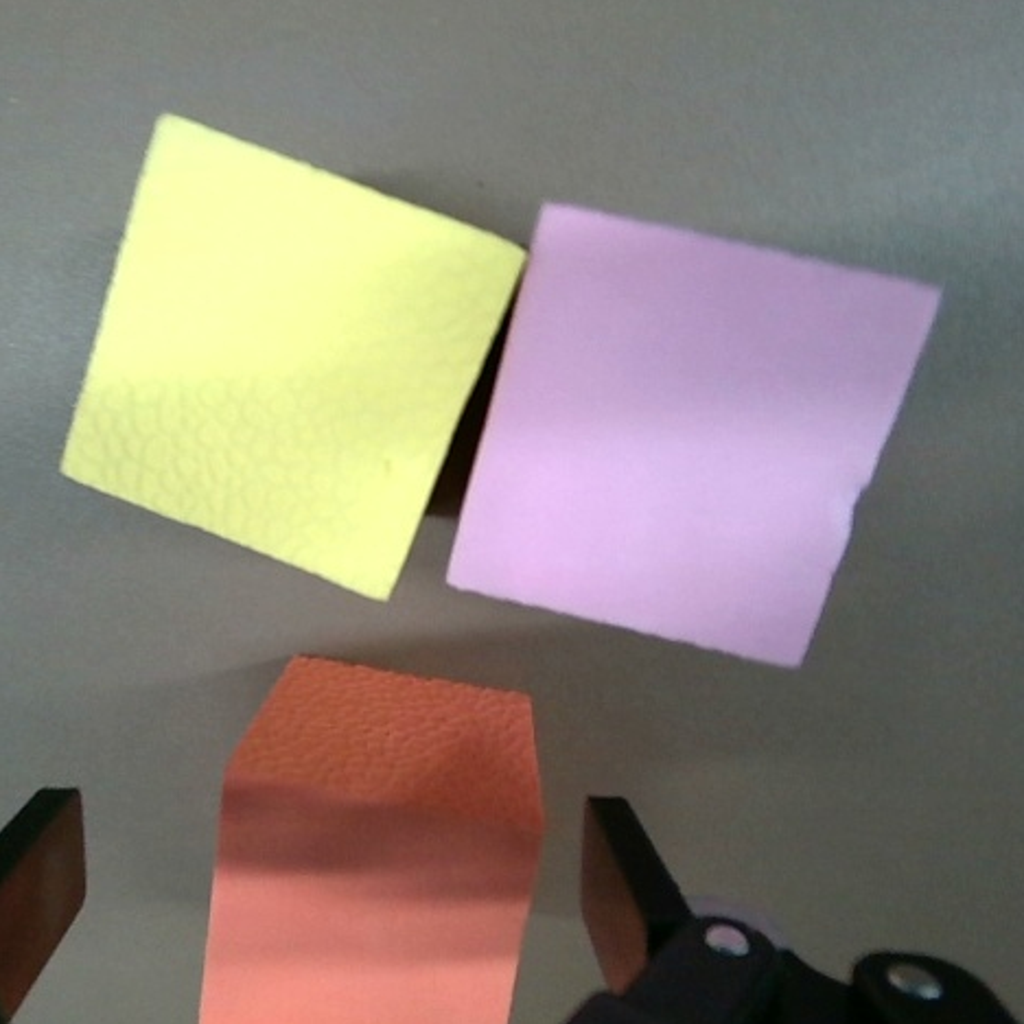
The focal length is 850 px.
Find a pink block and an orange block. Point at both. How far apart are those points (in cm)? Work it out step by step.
Pink block: at (699, 394), depth ≈ 13.1 cm
Orange block: at (384, 793), depth ≈ 15.5 cm
Gap across the image ≈ 8.5 cm
Depth gap = 15.5 - 13.1 = 2.4 cm
Distance = sqrt(gap across the image^2 + depth gap^2) = sqrt(8.5^2 + 2.4^2) = 8.8 cm
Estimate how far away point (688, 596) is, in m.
0.14
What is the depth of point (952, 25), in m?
0.17
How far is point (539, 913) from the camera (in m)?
0.22
